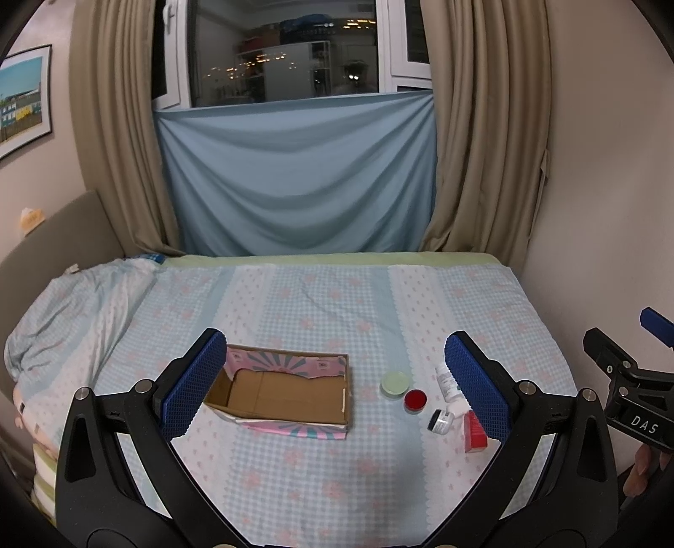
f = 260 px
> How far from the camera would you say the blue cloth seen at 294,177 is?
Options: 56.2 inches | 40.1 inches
40.1 inches
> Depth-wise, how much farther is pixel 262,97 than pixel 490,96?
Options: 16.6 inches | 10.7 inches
10.7 inches
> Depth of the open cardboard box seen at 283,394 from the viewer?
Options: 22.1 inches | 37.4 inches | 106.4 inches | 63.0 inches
22.1 inches
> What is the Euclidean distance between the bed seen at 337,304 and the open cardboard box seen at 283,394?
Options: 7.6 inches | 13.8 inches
13.8 inches
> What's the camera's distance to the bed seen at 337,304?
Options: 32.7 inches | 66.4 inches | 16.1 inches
32.7 inches
